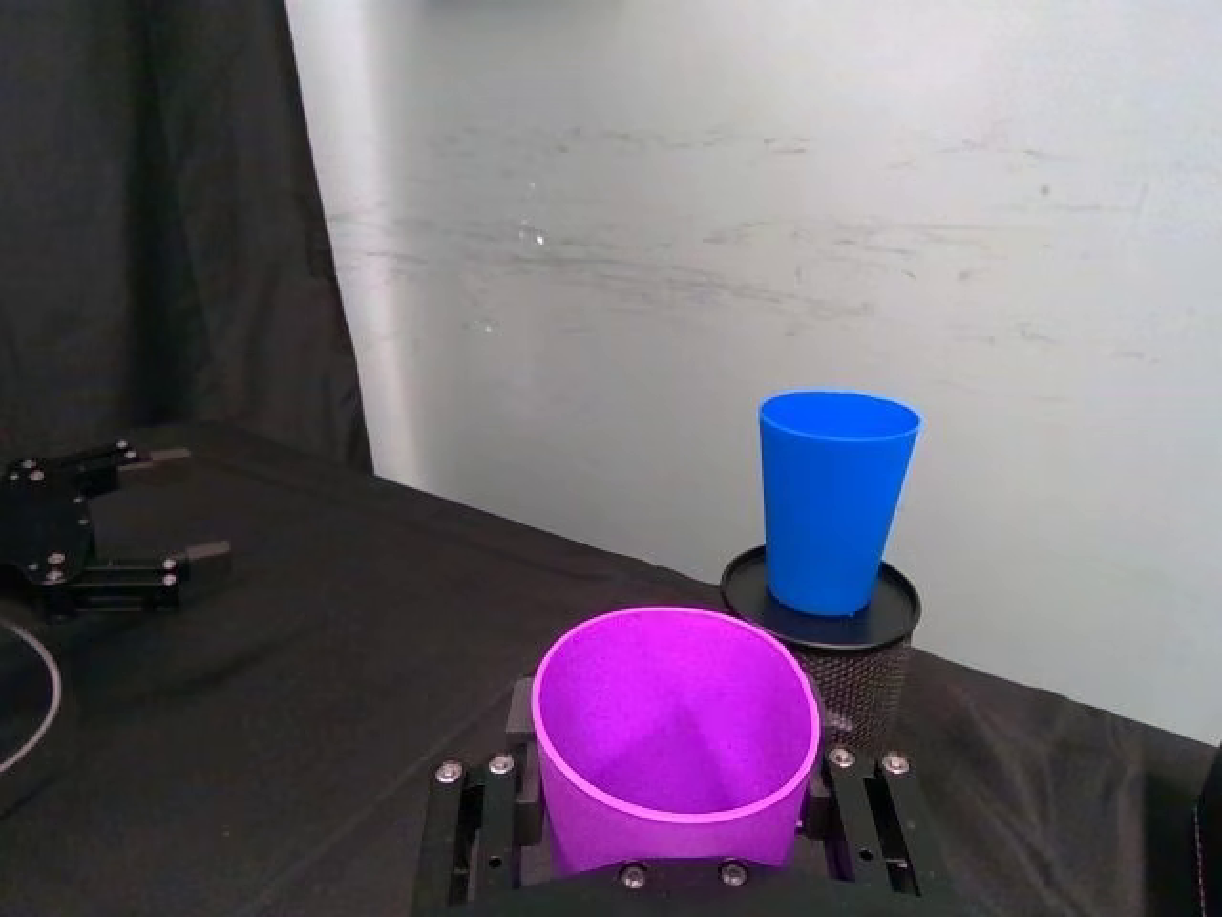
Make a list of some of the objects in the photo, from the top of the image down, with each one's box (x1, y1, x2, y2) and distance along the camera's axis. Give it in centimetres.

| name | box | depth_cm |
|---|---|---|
| blue cup | [760, 392, 920, 617] | 27.9 |
| black mesh container | [722, 548, 920, 757] | 29.2 |

